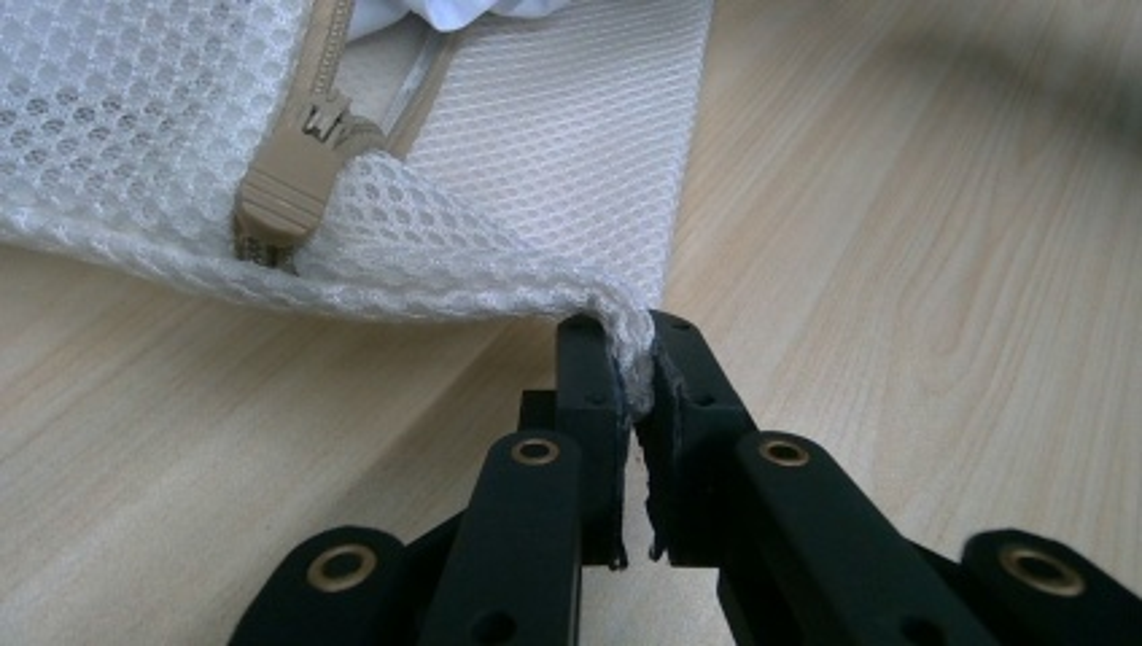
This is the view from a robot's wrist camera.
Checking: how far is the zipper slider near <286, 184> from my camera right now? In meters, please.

0.086

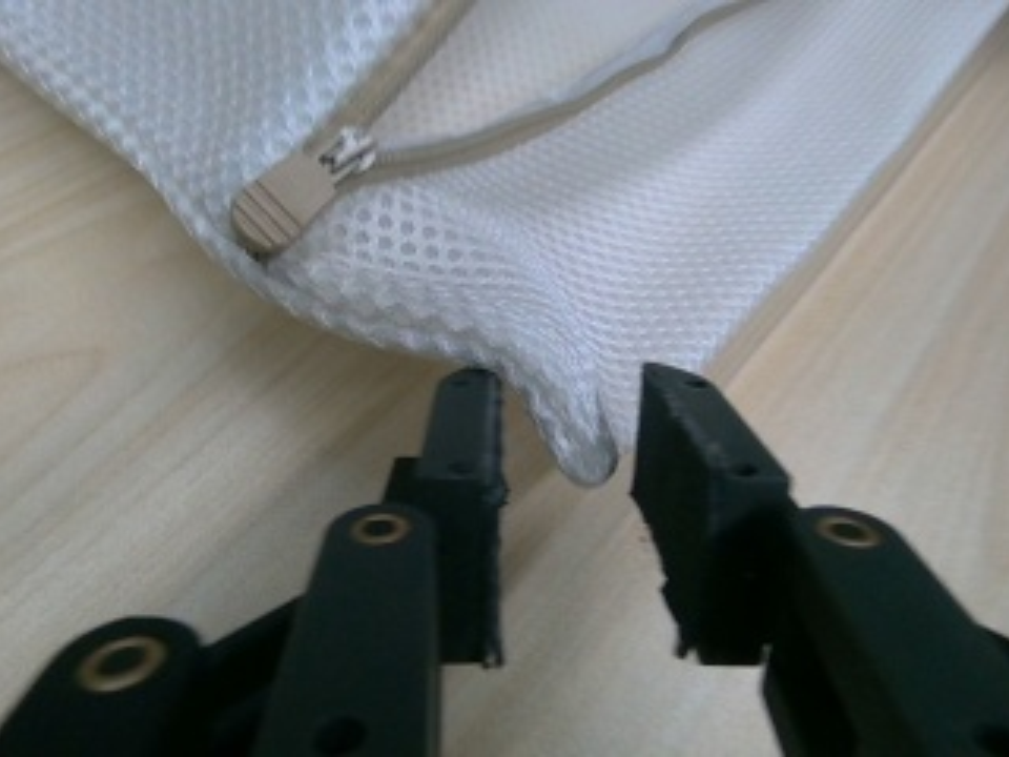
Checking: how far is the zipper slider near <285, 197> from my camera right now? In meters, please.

0.122

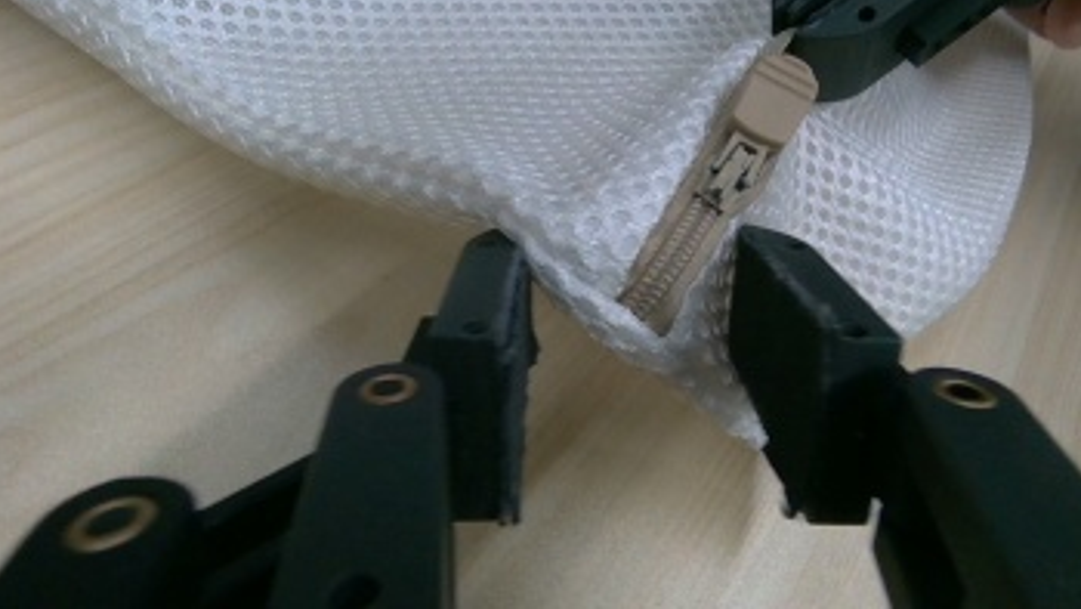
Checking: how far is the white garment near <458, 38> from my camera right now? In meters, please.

0.163

